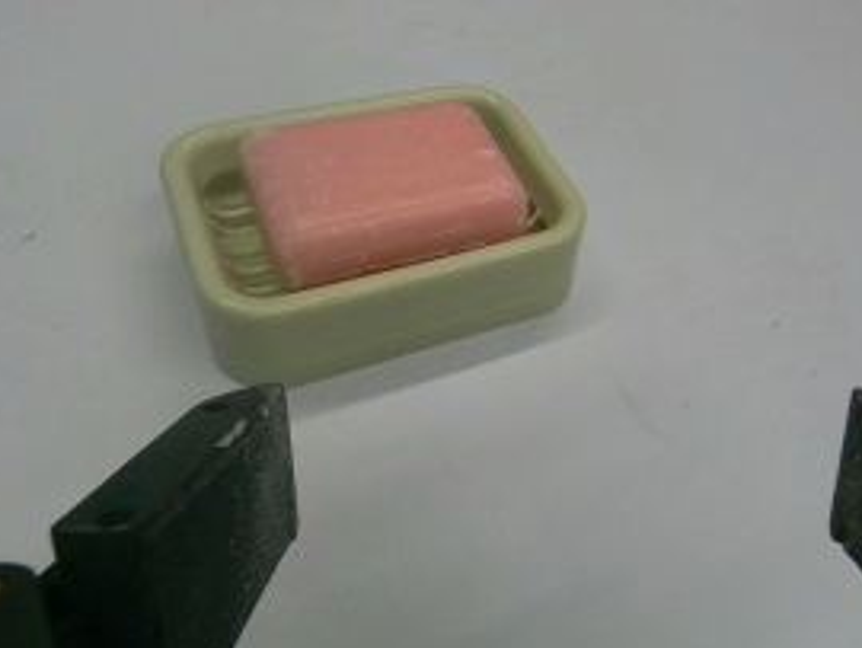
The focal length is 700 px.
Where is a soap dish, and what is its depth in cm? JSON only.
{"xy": [298, 336], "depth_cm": 19.4}
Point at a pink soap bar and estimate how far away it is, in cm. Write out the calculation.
Position in the image: (387, 189)
Opposite edges: (261, 214), (506, 156)
Size in the image = sqrt((506 - 261)**2 + (214 - 156)**2) = 252 px
Actual size ~ 7.4 cm
Distance = focal length * actual size / size in the image = 700 * 7.4 / 252 = 20.6 cm
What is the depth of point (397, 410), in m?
0.21
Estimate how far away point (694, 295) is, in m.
0.25
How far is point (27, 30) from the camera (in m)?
0.29
